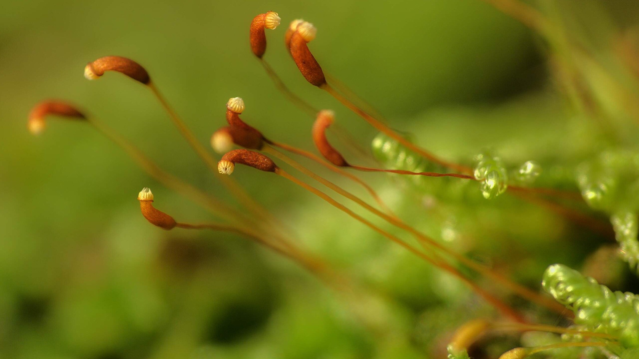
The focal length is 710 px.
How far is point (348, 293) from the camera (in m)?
0.033
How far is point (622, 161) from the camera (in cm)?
2.9
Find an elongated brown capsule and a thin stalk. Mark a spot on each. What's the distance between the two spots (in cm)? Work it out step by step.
Elongated brown capsule: at (117, 67), depth ≈ 2.5 cm
Thin stalk: at (429, 242), depth ≈ 2.7 cm
Difference in the image plane ≈ 1.3 cm
Depth difference = 2.7 - 2.5 = 0.2 cm
Straight-line distance = √(difference in the image plane² + depth difference²) = √(1.3² + 0.2²) = 1.3 cm
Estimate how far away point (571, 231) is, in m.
0.030
